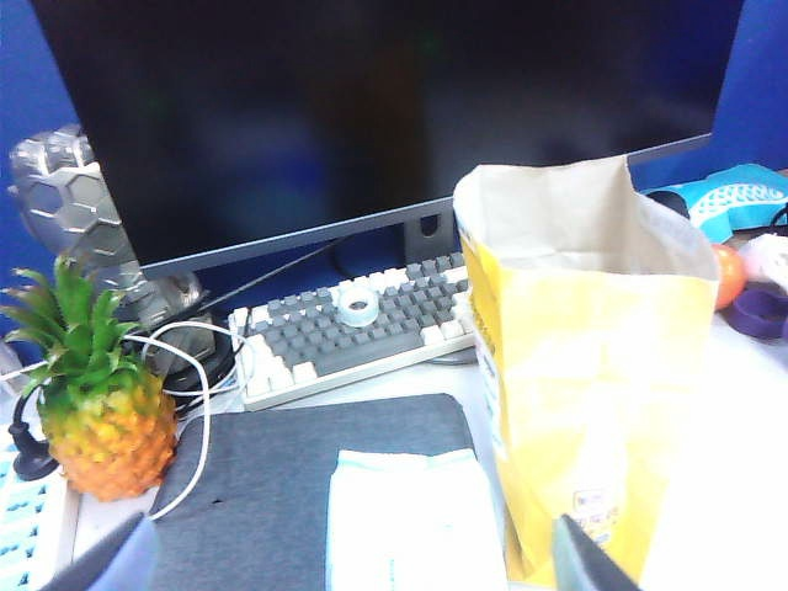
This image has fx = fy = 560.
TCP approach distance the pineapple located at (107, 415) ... 0.281 metres
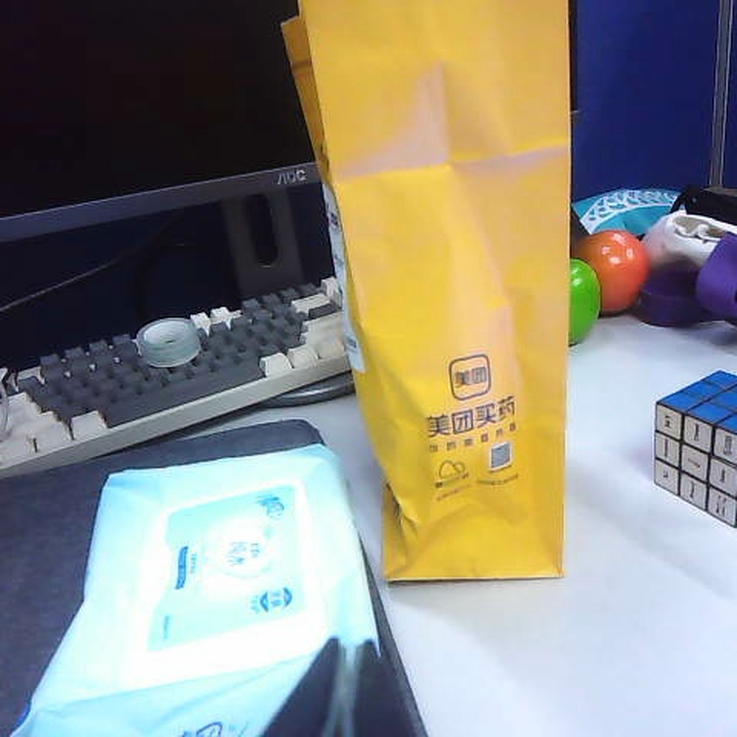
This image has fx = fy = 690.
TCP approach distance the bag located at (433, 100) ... 0.217 metres
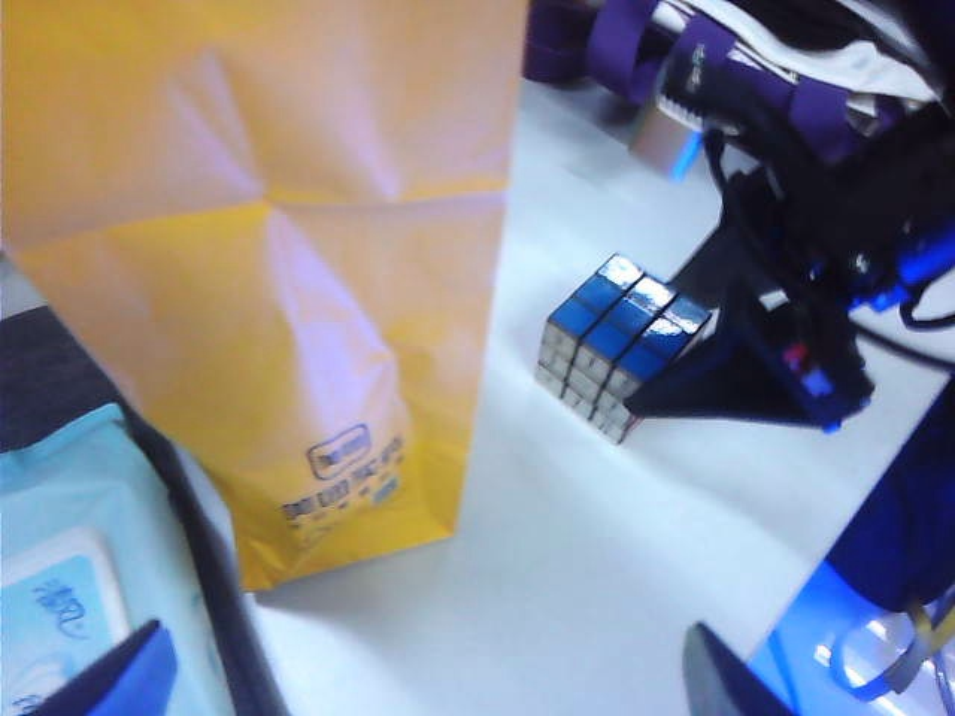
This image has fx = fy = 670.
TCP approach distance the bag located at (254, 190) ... 0.058 metres
